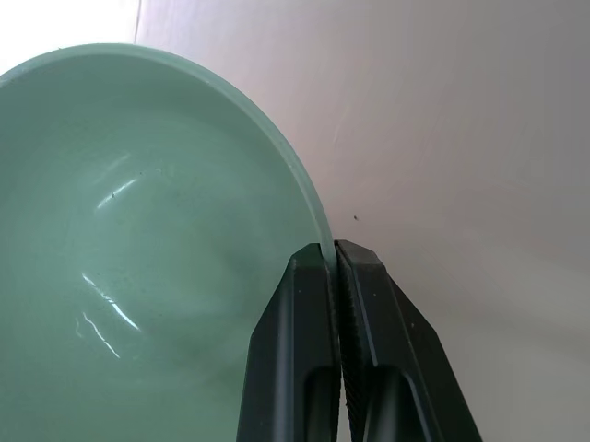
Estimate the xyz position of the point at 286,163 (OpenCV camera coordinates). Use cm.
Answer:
(-0.2, -1.4, 8.8)

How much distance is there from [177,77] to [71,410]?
0.416 feet

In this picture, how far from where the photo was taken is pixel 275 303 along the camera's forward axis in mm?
70

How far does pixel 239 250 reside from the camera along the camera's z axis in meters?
0.123

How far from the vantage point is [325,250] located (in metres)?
0.082

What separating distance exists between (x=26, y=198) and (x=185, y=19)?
0.387ft

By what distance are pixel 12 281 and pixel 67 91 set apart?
8.0 cm

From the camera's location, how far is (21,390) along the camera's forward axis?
131mm

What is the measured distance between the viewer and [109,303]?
0.454 ft

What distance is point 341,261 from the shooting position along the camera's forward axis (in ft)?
0.261

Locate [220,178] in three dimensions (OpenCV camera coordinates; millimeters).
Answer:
(-25, -15, 119)

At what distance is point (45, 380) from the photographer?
0.440 feet

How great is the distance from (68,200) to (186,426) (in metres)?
0.093

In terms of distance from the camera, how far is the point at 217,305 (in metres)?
0.130

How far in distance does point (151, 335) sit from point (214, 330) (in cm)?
2.6

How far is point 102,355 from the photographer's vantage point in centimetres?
13.8

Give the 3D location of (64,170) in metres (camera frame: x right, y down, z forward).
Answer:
(-0.080, -0.018, 0.124)
